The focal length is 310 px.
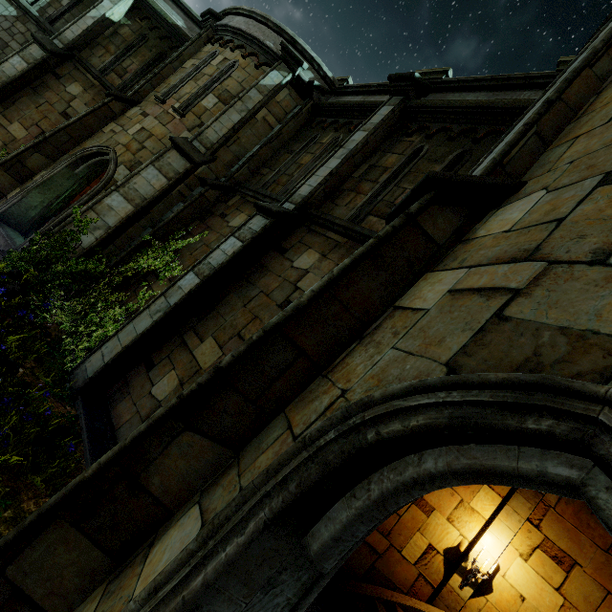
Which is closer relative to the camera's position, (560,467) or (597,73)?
(560,467)

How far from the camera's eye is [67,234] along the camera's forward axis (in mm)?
7184

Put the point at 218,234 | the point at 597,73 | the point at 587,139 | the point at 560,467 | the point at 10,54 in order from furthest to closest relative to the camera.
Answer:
1. the point at 10,54
2. the point at 218,234
3. the point at 597,73
4. the point at 587,139
5. the point at 560,467

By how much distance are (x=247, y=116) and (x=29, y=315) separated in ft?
24.9

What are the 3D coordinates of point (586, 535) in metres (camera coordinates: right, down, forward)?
(6.22, 5.08, 6.78)

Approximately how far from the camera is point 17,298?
5742mm

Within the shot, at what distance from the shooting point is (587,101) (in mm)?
3102

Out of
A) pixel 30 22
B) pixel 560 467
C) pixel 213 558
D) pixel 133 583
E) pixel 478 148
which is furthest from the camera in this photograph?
pixel 30 22

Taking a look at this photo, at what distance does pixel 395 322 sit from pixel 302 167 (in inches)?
282

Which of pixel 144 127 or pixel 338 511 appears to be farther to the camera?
pixel 144 127

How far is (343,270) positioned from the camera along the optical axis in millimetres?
2549

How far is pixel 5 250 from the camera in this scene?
8.24 m

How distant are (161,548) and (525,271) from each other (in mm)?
2944

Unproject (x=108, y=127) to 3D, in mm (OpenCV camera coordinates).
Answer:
(-6413, -5792, 9938)

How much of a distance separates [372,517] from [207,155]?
9.73 m

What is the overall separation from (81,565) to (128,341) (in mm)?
4083

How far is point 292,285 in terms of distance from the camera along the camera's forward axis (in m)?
5.78

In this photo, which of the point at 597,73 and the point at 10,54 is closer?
the point at 597,73

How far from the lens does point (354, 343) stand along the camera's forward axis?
263 centimetres

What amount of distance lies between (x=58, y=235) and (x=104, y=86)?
848 centimetres

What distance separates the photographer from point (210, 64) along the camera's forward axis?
9.88m

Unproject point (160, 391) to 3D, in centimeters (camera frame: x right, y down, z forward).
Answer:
(-256, 150, 538)

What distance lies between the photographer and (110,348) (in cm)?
590
